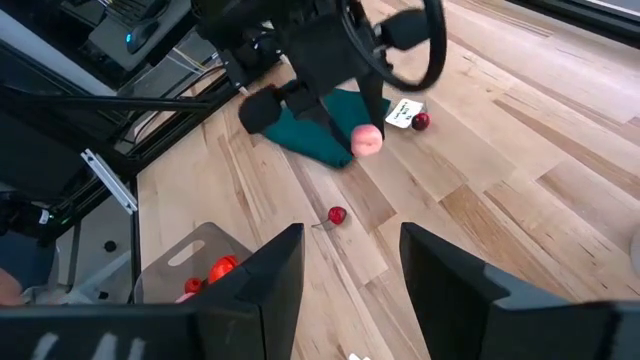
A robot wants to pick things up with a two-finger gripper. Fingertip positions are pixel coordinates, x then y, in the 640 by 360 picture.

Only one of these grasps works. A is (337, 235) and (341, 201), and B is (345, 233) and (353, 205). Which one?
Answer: A

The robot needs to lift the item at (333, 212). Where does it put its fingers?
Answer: [[328, 229], [351, 205]]

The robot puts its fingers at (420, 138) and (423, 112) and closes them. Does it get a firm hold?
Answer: Yes

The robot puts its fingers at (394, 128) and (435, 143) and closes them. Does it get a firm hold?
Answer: No

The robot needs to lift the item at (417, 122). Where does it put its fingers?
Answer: [[403, 137], [440, 112]]

